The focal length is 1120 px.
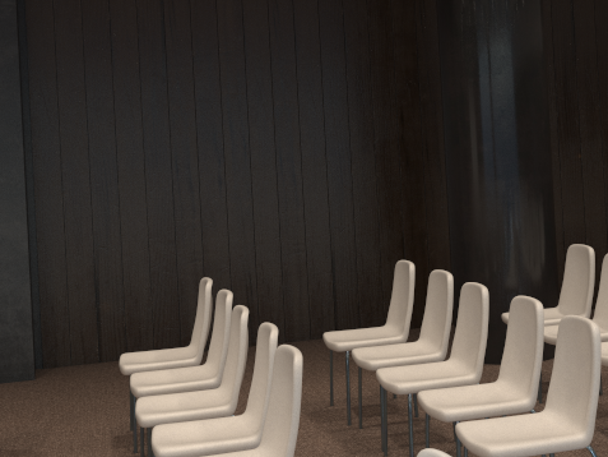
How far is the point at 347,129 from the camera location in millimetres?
9417

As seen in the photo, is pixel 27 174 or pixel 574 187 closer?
pixel 27 174

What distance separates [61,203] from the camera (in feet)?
29.5

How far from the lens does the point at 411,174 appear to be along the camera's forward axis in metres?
9.57

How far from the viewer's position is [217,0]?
911 centimetres

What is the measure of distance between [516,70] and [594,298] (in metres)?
3.00

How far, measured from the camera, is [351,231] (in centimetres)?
949

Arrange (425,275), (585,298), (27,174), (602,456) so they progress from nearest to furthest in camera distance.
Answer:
1. (602,456)
2. (585,298)
3. (27,174)
4. (425,275)

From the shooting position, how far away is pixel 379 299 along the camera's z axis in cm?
959

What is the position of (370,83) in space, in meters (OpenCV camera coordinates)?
(0.56, -1.23, 9.43)

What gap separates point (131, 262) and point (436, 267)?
8.45 feet

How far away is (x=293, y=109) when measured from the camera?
30.6ft

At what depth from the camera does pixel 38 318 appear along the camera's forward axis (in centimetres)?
903

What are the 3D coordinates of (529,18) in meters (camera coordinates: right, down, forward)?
(1.63, -1.51, 7.87)

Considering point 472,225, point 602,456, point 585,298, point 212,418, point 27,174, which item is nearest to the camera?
point 212,418

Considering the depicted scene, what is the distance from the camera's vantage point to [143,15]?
900cm

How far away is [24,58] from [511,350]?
5.09 meters

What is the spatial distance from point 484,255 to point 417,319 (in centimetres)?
180

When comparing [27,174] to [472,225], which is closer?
[472,225]

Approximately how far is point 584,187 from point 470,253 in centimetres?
235

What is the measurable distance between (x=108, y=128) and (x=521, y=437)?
5.32 meters

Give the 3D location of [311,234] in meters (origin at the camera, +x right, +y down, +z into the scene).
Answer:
(0.07, 0.04, 9.42)

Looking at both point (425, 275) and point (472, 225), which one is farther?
point (425, 275)
